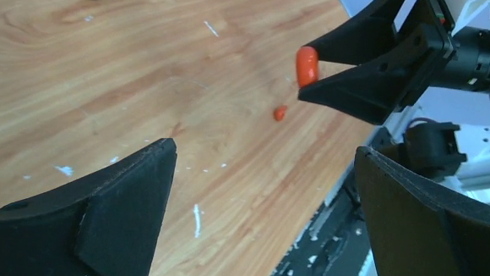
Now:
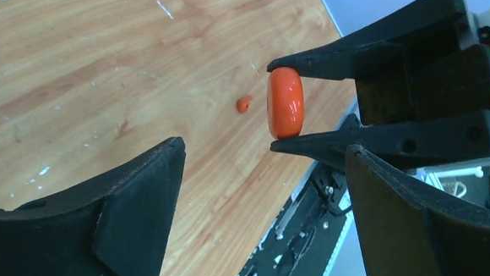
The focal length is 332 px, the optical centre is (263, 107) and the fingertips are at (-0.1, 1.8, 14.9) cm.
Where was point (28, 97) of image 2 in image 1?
[103, 99]
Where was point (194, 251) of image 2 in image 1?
[236, 242]
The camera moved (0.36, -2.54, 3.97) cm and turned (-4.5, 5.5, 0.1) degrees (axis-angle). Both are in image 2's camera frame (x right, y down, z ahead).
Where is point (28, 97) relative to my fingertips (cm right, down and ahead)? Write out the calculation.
In image 1: (103, 99)
Lens distortion: small
With the camera's turn undone = (103, 99) rotated by (4.5, -5.5, -0.1) degrees = (61, 72)
Parallax in x = 61 - 28 = 33 px
Pixels from centre = 61 - 263 = -202 px
Depth = (focal length * move right - pixels from centre * move ahead) / parallax = (332 * 0.36 - (-202) * 3.97) / 33 = (119.52 - (-801.94)) / 33 = 921.46 / 33 = 27.9 cm
Right of the camera ≈ -20.1 cm
Down from the camera ≈ -0.8 cm
From the fingertips = (right, down, depth) - fingertips = (-20.1, -0.8, 27.9) - (-0.1, 1.8, 14.9) = (-20.0, -2.6, 13.0) cm
Between the fingers? no
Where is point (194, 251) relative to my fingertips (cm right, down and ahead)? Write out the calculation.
In image 1: (236, 242)
Lens distortion: small
With the camera's turn undone = (236, 242) rotated by (4.5, -5.5, -0.1) degrees = (205, 214)
Parallax in y = 214 - 251 = -37 px
Pixels from centre = 214 - 107 = 107 px
Depth = (focal length * move down - pixels from centre * move ahead) / parallax = (332 * (-2.54) - 107 * 3.97) / (-37) = (-843.28 - 424.79) / (-37) = -1268.07 / (-37) = 34.3 cm
Right of the camera ≈ -7.2 cm
Down from the camera ≈ 15.1 cm
From the fingertips = (right, down, depth) - fingertips = (-7.2, 15.1, 34.3) - (-0.1, 1.8, 14.9) = (-7.1, 13.3, 19.4) cm
Between the fingers? no
